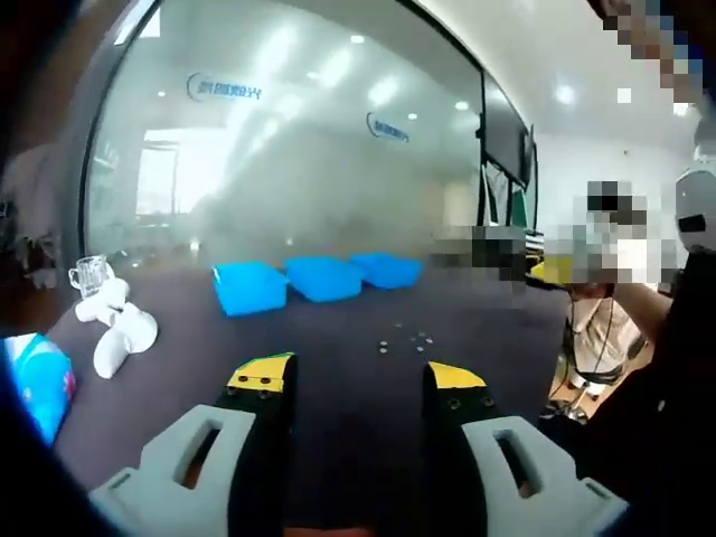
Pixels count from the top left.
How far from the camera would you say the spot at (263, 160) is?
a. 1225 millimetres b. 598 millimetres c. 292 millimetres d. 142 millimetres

b

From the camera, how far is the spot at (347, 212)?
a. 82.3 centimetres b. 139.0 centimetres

a

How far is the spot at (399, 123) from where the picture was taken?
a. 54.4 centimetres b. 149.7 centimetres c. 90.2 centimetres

c

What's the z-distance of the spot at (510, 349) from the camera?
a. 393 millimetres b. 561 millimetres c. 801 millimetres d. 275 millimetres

d

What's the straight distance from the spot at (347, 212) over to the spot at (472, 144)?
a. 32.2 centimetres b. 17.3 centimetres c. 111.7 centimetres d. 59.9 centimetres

c

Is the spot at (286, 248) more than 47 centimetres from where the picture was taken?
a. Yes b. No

a

